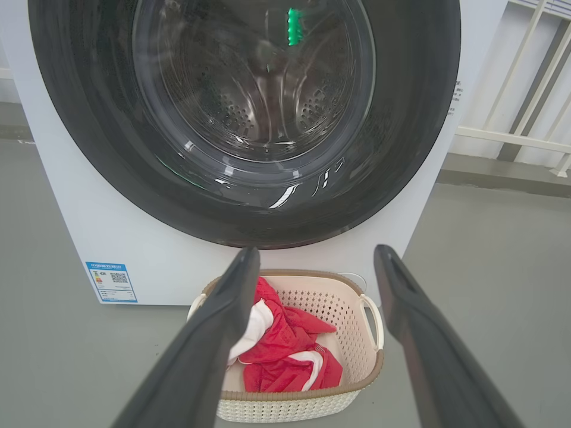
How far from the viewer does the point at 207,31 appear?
39.8 centimetres

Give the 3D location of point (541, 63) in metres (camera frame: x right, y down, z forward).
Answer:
(1.229, -0.734, 1.256)

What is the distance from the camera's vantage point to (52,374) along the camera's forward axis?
1.715 feet

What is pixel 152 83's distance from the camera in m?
0.419

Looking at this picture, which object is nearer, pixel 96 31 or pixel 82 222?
pixel 96 31

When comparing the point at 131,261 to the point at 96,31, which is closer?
the point at 96,31

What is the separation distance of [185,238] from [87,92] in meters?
0.254

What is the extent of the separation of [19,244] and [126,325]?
0.416 metres

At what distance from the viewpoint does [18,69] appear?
0.386 metres

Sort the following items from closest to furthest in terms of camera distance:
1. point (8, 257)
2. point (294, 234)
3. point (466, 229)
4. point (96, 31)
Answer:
point (96, 31) < point (294, 234) < point (8, 257) < point (466, 229)

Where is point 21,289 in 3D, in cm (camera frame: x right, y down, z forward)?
(-57.7, 16.6, 67.0)

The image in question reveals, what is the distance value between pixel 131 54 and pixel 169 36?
5.3 cm

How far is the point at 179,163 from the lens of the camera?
442mm

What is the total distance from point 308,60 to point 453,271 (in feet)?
2.499

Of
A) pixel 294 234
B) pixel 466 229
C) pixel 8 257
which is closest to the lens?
pixel 294 234

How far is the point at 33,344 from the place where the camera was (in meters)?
0.566

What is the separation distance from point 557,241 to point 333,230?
1.168 m

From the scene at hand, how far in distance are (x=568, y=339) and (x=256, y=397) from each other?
2.745 ft

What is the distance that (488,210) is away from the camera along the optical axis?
3.873ft

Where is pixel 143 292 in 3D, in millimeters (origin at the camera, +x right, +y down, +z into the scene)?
(-285, 160, 608)

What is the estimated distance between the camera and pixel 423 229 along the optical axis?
101.3 cm

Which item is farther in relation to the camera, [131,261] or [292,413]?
[131,261]

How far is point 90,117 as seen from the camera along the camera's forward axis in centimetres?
38.8
